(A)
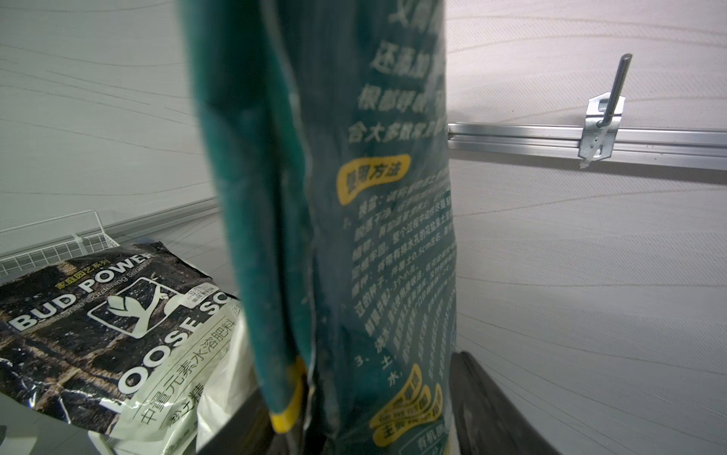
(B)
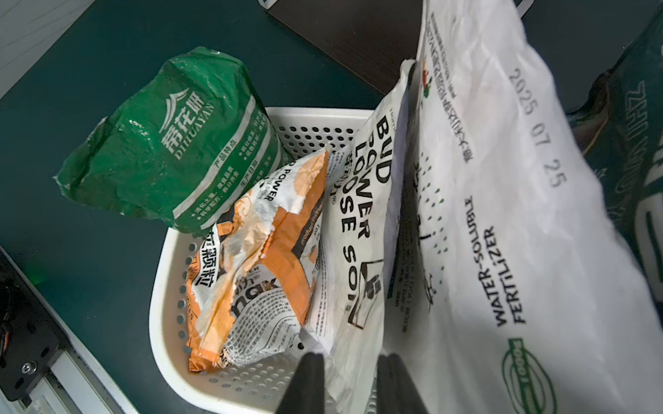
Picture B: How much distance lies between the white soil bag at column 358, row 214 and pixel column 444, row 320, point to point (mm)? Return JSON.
{"estimate_mm": 82}

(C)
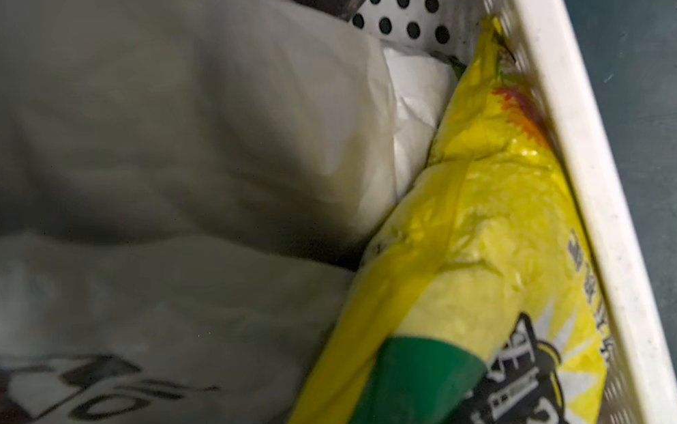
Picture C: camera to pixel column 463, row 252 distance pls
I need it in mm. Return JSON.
{"estimate_mm": 87}

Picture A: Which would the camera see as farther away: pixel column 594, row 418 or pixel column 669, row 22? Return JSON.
{"estimate": "pixel column 594, row 418"}

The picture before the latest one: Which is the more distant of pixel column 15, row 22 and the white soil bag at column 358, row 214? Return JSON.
{"estimate": "pixel column 15, row 22"}

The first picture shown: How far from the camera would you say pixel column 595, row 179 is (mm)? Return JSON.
{"estimate_mm": 322}

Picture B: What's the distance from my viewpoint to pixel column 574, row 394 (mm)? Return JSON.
{"estimate_mm": 75}

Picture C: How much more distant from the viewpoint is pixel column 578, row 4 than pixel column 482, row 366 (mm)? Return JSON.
{"estimate_mm": 72}

